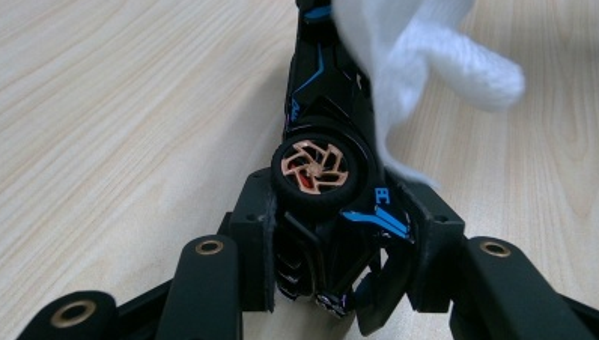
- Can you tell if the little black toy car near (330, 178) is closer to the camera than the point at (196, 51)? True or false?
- True
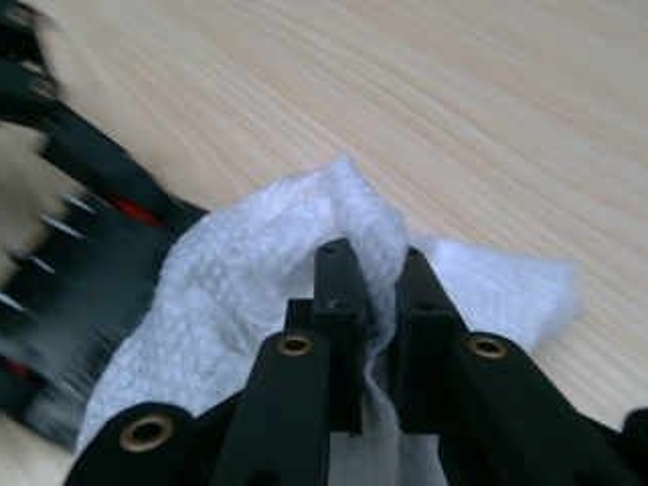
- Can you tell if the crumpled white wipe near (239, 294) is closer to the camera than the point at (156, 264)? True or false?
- True
